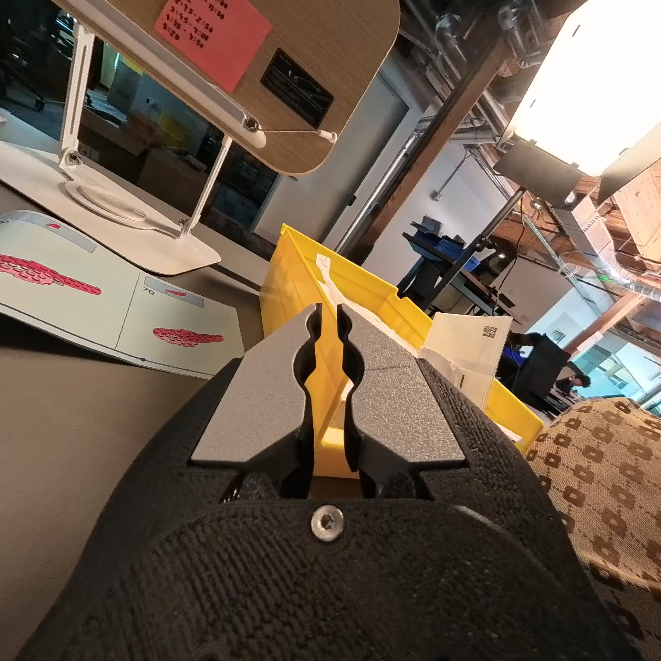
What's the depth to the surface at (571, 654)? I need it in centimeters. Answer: The camera is 3.7cm from the surface at (571, 654).
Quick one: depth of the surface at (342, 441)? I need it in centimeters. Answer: Roughly 15.4cm from the viewpoint.
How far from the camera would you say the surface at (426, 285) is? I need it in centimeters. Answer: The camera is 254.3cm from the surface at (426, 285).
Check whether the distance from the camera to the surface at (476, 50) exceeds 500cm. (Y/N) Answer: N.
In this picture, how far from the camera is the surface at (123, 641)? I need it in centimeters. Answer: About 3.8cm.
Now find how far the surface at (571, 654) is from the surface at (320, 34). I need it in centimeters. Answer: That's roughly 43.5cm.
